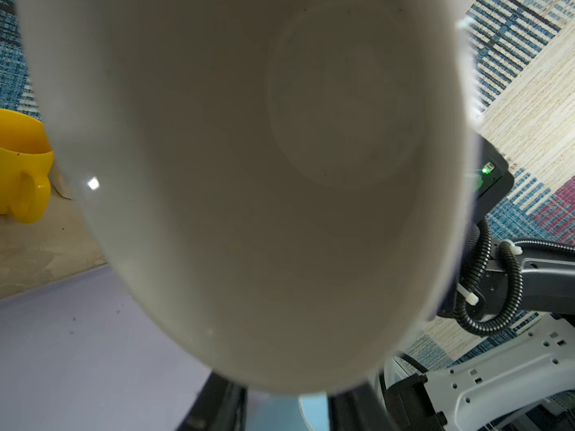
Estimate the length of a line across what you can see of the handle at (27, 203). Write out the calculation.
Actual size: about 6.3 cm
Edge pixels: (21, 222), (39, 174)
Size in the image = sqrt((39 - 21)^2 + (222 - 174)^2) = 51 px
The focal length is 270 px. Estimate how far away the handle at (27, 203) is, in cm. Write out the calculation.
Distance from the camera = focal length * actual size / size in the image = 270 * 6.3 / 51 = 33.4 cm
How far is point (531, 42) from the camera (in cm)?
54.3
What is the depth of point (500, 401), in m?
0.324
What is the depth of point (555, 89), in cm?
53.6
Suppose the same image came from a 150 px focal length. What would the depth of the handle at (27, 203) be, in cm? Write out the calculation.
Distance from the camera = focal length * actual size / size in the image = 150 * 6.3 / 51 = 18.5 cm
